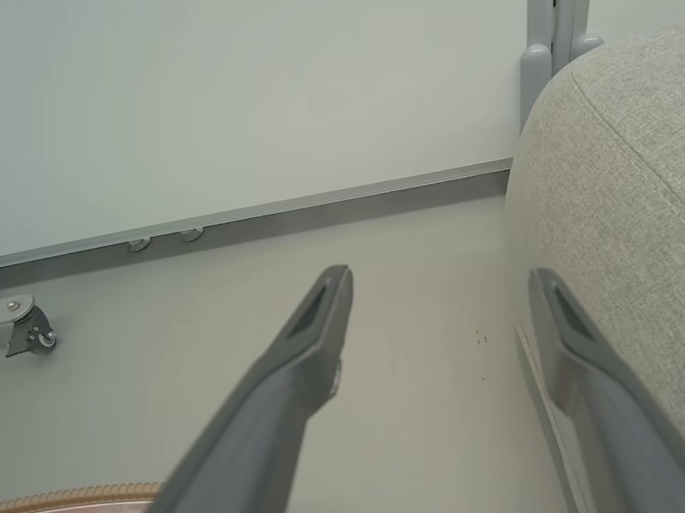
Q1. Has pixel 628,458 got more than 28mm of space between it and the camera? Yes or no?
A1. Yes.

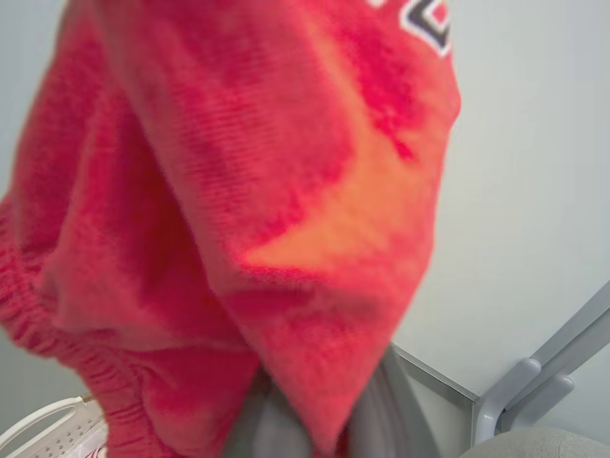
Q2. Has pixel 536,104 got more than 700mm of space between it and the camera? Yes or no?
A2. No.

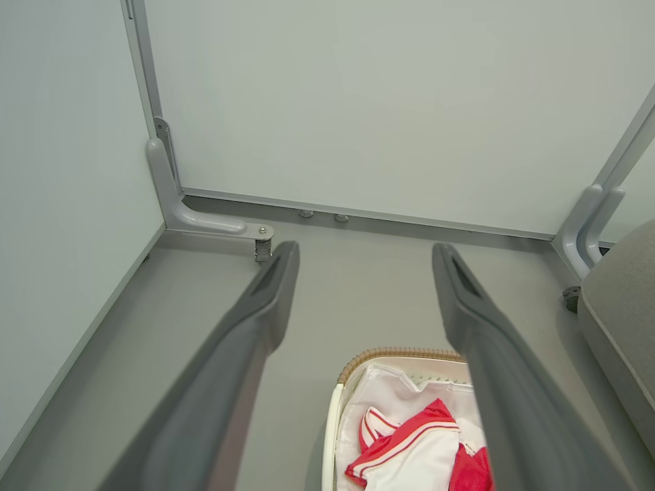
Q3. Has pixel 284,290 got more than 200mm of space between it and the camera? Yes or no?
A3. No.

